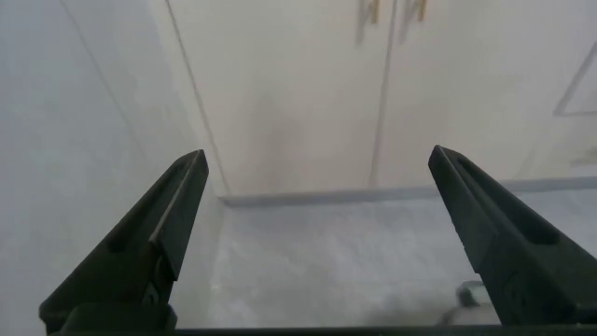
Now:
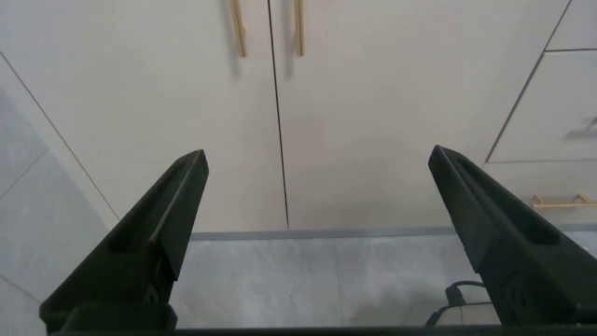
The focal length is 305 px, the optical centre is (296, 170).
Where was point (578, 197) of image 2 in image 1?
out of view
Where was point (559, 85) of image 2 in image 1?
out of view
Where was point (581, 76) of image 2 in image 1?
out of view
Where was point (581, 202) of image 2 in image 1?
out of view
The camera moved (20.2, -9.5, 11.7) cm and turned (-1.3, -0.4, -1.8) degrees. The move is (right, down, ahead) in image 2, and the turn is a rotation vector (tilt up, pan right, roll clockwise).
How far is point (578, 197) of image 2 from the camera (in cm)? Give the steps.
Same point in image 1: out of view, so can't triangulate
Depth by eye ~ 63.4 cm
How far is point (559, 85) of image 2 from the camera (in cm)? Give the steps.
Same point in image 1: out of view, so can't triangulate
Depth by eye ~ 45.1 cm
